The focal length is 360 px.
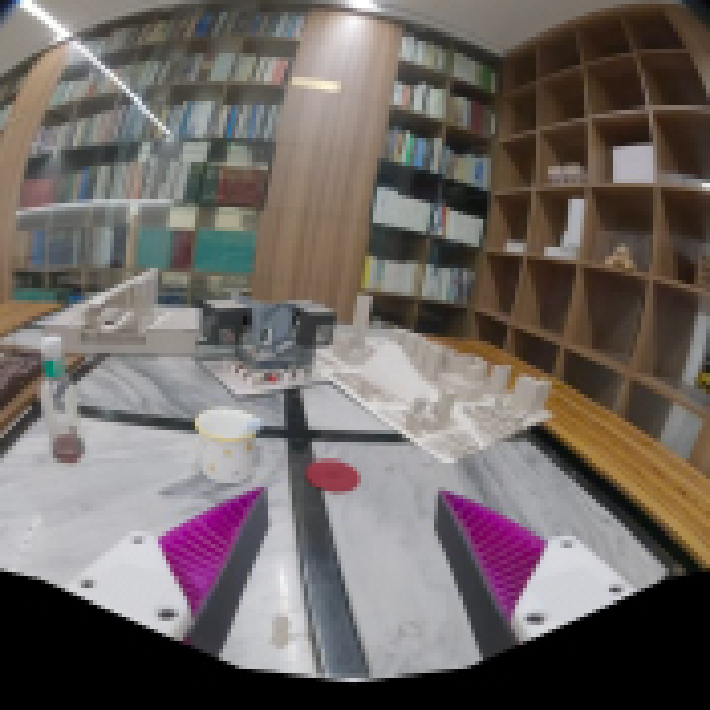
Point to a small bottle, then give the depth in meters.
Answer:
(66, 411), 0.406 meters

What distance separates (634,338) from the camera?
1730 millimetres

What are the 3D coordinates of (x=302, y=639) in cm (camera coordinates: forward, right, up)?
(26.8, -5.3, -28.7)

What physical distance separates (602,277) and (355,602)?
88.23 inches

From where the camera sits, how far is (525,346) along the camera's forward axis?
2448 mm

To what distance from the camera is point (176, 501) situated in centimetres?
43.0

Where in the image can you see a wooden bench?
(651, 468)

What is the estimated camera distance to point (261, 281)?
7.734ft

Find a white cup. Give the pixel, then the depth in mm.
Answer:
(229, 440), 470 mm

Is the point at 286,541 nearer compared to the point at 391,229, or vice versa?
the point at 286,541

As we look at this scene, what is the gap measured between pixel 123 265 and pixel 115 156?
2.875 ft

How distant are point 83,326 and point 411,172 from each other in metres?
2.720

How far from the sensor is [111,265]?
2.072 meters

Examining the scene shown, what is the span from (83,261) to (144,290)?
72.42 inches

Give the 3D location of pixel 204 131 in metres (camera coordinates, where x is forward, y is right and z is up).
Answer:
(1.950, -1.046, 1.566)

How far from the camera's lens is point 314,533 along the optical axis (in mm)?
435

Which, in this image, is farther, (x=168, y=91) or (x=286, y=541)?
(x=168, y=91)

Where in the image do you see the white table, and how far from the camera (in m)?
(144,476), 0.458 m

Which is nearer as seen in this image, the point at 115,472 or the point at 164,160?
the point at 115,472

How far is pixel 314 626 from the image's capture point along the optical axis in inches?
11.32

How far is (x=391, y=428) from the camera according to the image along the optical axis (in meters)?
0.781
